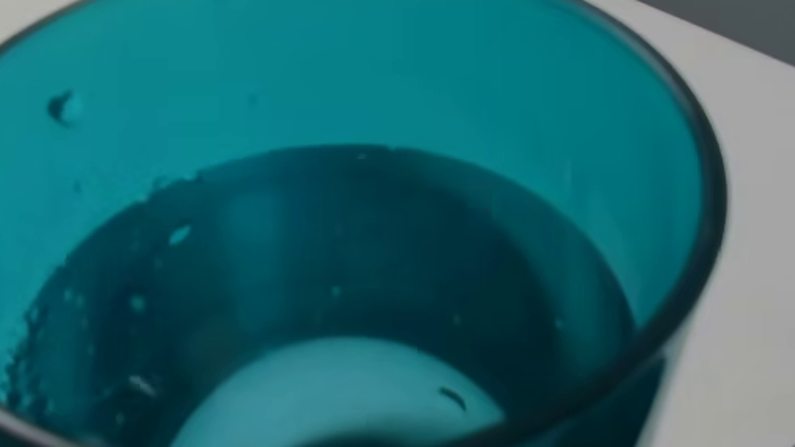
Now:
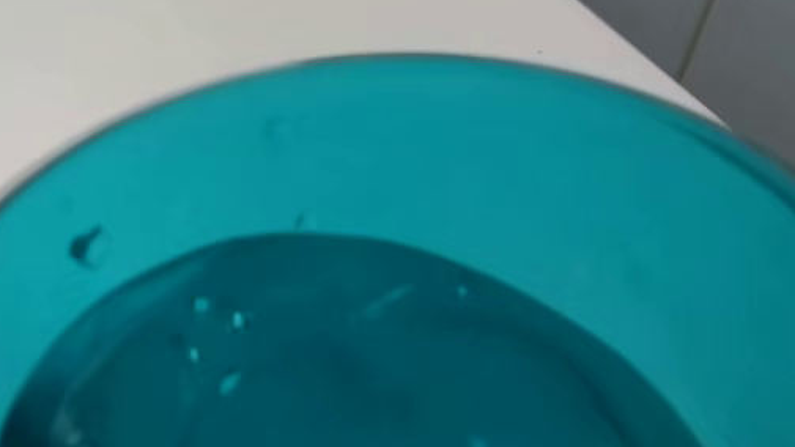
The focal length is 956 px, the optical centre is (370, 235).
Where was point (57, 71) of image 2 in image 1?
out of view
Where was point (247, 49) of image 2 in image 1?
out of view
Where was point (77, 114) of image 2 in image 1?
out of view
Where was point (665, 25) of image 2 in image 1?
out of view
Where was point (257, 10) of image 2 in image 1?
out of view
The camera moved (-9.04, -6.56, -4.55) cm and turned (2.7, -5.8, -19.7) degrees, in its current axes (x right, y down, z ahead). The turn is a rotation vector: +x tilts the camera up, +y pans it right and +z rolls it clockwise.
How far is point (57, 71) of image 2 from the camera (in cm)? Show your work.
Match in image 1: out of view, so can't triangulate
Depth: about 36.9 cm
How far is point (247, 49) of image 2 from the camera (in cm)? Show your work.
Match in image 1: out of view, so can't triangulate
Depth: about 39.6 cm
